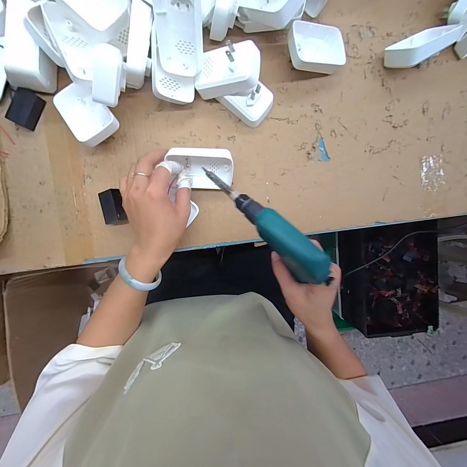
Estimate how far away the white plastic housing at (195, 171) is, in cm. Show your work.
Opposite edges: (164, 160), (233, 162)
Physical span ≈ 10.2 cm
Apparent span = sqrt((233 - 164)^2 + (162 - 160)^2) = 69 px
Focal length ≈ 220 px
Distance = focal length * physical span / apparent span = 220 * 10.2 / 69 = 32.5 cm
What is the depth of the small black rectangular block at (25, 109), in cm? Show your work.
Opposite edges: (32, 91), (18, 125)
Physical span ≈ 5.3 cm
Apparent span = sqrt((32 - 18)^2 + (125 - 91)^2) = 37 px
Distance = focal length * physical span / apparent span = 220 * 5.3 / 37 = 31.5 cm
